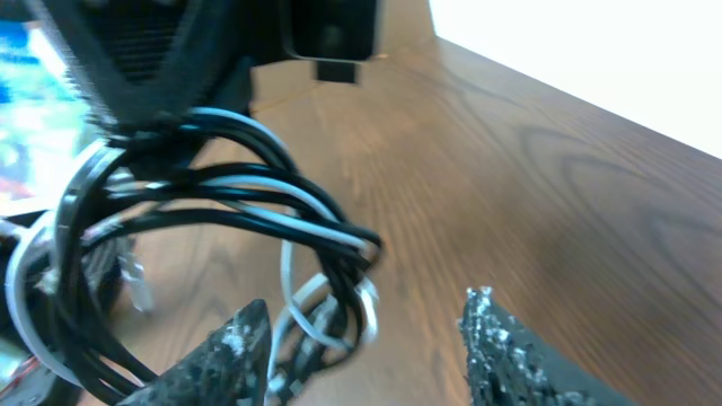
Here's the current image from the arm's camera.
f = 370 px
How far is it from the spot at (x=438, y=230) over to the spot at (x=380, y=174)? Report lengths in inches.
6.0 in
Is the distance from the camera to the spot at (x=44, y=181) greater than the distance to the spot at (x=605, y=244)? Reply YES or NO.
YES
Give me the depth of the spot at (x=76, y=63). Report lengths in inches.
3.7 in
Between the spot at (x=438, y=230) and the spot at (x=441, y=36), which is further from where the shot was taken?
the spot at (x=441, y=36)
The spot at (x=376, y=23) is how far from the camera? Report lengths in inches.
6.2 in
Please report the distance between the lens and the spot at (x=380, y=174). Report lengths in inches.
21.2 in
How far would I have to move to get from the spot at (x=376, y=23) to the spot at (x=605, y=244) in a straight line? Report lengths in inches.
12.0 in
